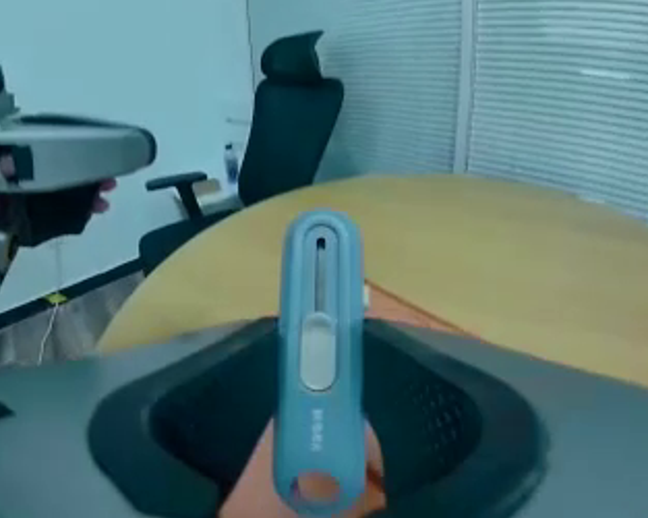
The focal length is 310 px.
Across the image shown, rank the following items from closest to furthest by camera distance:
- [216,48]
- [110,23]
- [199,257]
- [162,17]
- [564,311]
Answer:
1. [564,311]
2. [199,257]
3. [110,23]
4. [162,17]
5. [216,48]

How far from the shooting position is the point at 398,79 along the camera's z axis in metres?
0.90

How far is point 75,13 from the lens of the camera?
896mm

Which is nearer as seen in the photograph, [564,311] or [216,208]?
[564,311]

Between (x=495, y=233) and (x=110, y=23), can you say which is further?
(x=110, y=23)

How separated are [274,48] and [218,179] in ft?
2.76

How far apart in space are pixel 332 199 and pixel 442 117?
19.93 inches

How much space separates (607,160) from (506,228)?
416 millimetres

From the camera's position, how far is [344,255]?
0.379 ft

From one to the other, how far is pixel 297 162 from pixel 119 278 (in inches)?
51.90

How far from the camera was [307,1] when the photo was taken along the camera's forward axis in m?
0.96

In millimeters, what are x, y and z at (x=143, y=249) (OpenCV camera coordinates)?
(-637, -9, 1043)

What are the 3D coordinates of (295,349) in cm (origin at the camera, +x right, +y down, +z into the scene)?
(-1.0, 3.2, 11.1)

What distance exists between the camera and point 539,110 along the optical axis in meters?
0.67

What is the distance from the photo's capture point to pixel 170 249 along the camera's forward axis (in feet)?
3.40

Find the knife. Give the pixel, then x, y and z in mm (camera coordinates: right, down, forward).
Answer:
(315, 353), at (-3, 33, 111)

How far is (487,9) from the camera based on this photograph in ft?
1.98

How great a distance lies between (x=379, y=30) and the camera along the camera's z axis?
0.85m
